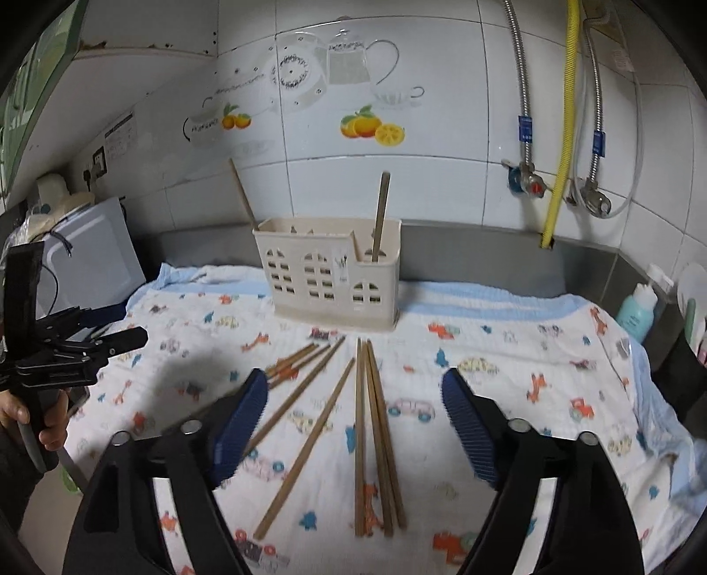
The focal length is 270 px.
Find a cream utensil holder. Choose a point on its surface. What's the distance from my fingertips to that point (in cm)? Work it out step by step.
Where the fingertips would meet: pixel (355, 376), depth ≈ 12.9 cm
Cream utensil holder: pixel (330, 277), depth ≈ 34.4 cm
Forward = object depth - fingertip depth = 34.4 - 12.9 = 21.5 cm
Right of the fingertips ≈ -3.0 cm
Down from the fingertips ≈ -6.7 cm
Total distance = √(forward² + right² + down²) = √(21.5² + (-3.0)² + (-6.7)²) = 22.7 cm
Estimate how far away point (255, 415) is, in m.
0.092
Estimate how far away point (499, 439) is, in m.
0.065
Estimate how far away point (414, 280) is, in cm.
46.1
